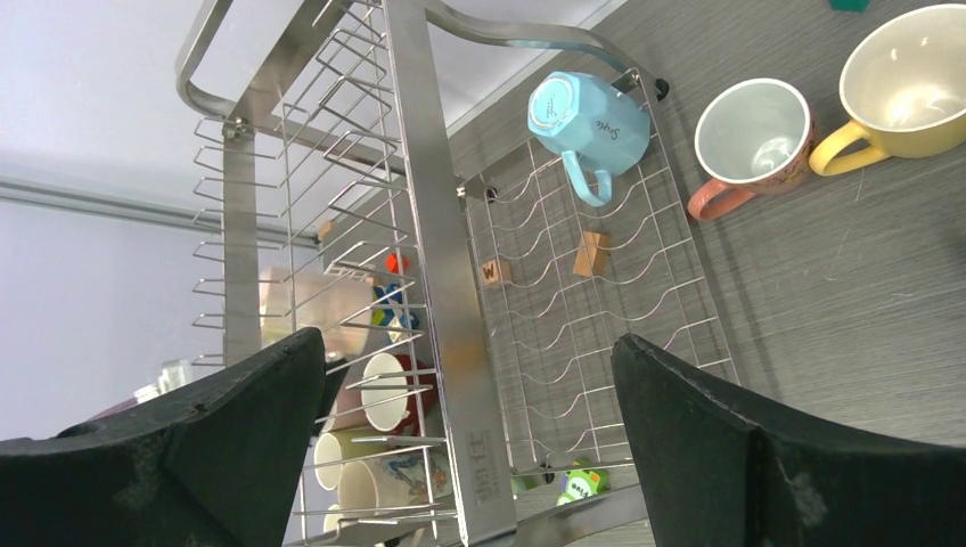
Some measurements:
### Suppose the left side of the image were blacked out. Would the cup be hidden?
no

### The cup sits toward which compass direction, west or east, if this photo was taken with the camera level and looking south?
west

### In the camera's view, which way, right or left, should the light blue mug be pushed to move it away from the gripper?
right

### If the light blue mug is the target, is a rightward correction in the camera view the wrong move?
no

